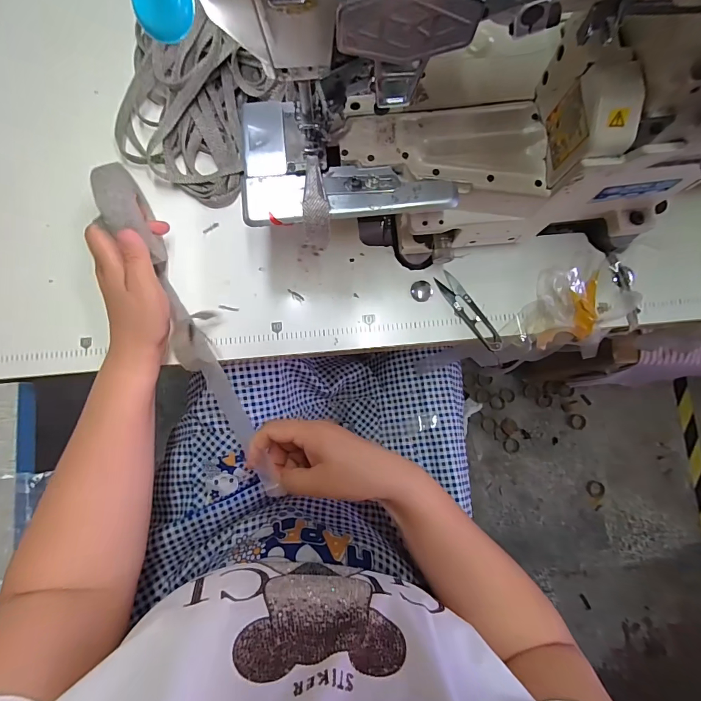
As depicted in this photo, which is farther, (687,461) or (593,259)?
(687,461)

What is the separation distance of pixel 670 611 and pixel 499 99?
148.0cm

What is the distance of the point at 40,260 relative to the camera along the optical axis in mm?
401

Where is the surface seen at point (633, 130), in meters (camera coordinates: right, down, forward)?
(0.186, -0.145, 0.250)

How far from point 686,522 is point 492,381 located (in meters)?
0.701

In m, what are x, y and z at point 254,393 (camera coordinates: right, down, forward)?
(-0.118, 0.053, 0.468)

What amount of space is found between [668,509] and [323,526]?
1224 mm

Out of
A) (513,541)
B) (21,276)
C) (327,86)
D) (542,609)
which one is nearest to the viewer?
(327,86)

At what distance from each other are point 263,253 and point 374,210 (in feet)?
0.527

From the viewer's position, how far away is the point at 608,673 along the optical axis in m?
1.046

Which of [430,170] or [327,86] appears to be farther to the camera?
[430,170]

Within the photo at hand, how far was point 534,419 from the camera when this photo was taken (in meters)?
1.138

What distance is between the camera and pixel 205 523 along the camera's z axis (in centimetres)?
44.2

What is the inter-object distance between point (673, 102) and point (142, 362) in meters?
0.440

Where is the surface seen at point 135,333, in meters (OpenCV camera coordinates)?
(-0.186, -0.015, 0.330)

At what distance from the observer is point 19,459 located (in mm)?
388

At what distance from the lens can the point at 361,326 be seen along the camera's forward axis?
41.1cm

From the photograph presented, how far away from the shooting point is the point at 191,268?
408mm

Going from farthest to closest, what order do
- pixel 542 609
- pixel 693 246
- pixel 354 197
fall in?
pixel 693 246 → pixel 542 609 → pixel 354 197

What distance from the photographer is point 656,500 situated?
1117 mm

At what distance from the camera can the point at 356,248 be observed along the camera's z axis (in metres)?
0.422

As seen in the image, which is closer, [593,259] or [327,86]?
[327,86]

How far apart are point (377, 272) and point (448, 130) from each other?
0.154 m
